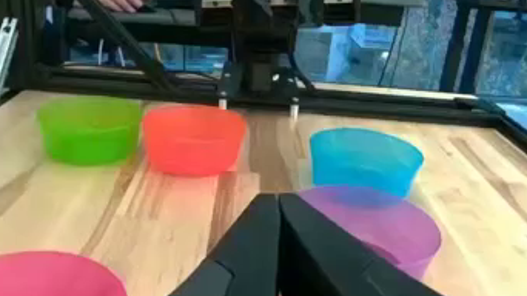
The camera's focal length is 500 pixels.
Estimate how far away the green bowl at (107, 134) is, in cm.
53.2
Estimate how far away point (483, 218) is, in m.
0.494
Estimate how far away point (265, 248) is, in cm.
7.7
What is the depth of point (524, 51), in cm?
349.4
